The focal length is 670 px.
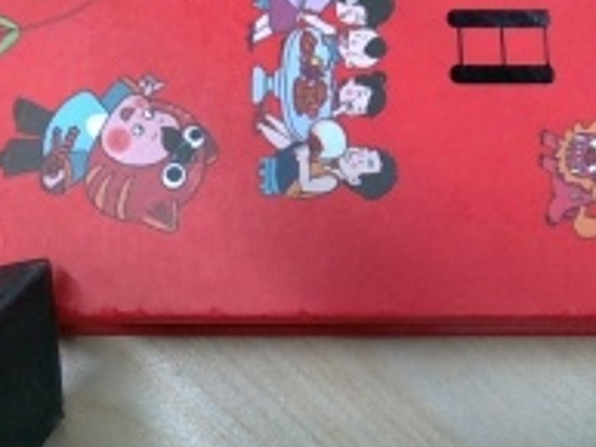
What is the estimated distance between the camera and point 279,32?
0.122 meters

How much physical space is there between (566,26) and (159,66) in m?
0.074

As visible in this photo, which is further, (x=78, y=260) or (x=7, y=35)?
(x=7, y=35)

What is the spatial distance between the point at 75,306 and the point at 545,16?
9.6cm

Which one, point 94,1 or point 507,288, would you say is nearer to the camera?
point 507,288

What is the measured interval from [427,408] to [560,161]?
48mm

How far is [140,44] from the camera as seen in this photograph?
0.409ft

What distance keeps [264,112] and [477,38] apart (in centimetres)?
4.1

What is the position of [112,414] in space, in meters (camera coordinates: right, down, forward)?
(-0.028, 0.029, 0.101)

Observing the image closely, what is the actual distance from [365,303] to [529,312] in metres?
0.025

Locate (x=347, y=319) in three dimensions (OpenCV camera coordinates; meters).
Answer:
(0.008, 0.015, 0.105)

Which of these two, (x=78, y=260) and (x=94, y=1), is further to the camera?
(x=94, y=1)

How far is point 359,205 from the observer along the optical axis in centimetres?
11.0

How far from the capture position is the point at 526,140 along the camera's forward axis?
0.111m

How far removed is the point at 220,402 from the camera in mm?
119

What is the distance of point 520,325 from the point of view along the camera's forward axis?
0.104m

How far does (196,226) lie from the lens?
0.366 ft

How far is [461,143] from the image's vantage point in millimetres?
112

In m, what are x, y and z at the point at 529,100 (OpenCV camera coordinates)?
(0.040, -0.021, 0.114)

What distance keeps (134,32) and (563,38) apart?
0.257 ft

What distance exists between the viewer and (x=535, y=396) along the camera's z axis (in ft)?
0.382
